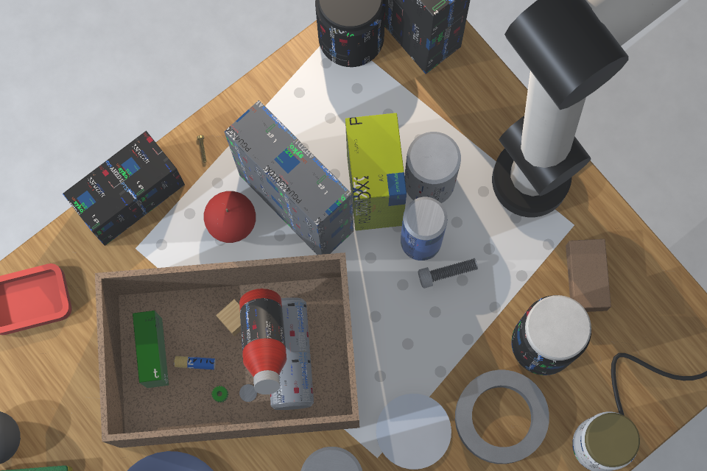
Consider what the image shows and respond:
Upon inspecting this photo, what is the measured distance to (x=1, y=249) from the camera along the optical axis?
99.59 inches

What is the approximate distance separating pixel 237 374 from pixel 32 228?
3.154ft

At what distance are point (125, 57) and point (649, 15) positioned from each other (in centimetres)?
155.5

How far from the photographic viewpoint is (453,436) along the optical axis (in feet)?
5.564

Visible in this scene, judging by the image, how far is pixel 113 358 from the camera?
1656 millimetres

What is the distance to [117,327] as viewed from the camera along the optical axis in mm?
1706

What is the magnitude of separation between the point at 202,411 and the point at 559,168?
53.7 centimetres

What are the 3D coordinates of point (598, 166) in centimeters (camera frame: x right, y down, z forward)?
(46.0, -12.9, 255.4)

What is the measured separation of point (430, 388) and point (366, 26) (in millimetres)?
459

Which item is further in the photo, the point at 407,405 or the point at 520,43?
the point at 407,405

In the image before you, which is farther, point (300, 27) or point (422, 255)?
point (300, 27)

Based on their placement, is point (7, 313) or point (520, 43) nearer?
point (520, 43)

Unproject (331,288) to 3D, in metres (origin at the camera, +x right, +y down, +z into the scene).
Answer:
(-0.029, 0.068, 1.734)

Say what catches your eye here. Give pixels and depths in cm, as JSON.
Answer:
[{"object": "box", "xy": [375, 171], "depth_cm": 159.5}]

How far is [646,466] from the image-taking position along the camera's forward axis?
95.87 inches

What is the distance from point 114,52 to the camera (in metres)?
2.610

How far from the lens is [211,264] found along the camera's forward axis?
162.2cm

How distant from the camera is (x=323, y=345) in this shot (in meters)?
1.718
